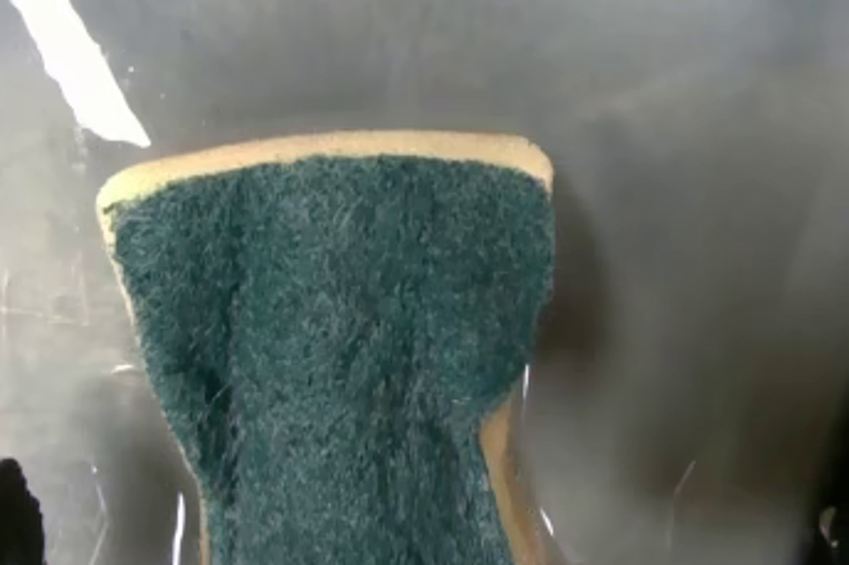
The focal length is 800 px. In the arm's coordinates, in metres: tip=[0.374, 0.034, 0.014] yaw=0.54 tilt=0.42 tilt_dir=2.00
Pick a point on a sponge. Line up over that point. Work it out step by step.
Sponge: pixel (327, 388)
Going straight down, the gripper lands at: (430, 501)
Offset right in the image ≈ -0.012 m
Offset up in the image ≈ 0.015 m
Image right, in the arm's axes = (cos(yaw), sin(yaw)) = (cos(0.54), sin(0.54)) = (0.858, 0.514)
Image up, in the arm's axes = (-sin(yaw), cos(yaw)) = (-0.514, 0.858)
Move = offset right * image right + offset up * image up = -0.012 * (0.858, 0.514) + 0.015 * (-0.514, 0.858) = (-0.018, 0.007) m
Target = tip + move = (0.374, 0.034) + (-0.018, 0.007) = (0.356, 0.041) m
Distance to move = sqrt((-0.018)^2 + 0.007^2) = 0.019 m
Lined up already (within 0.02 m)? 0.019 < 0.02, so yes
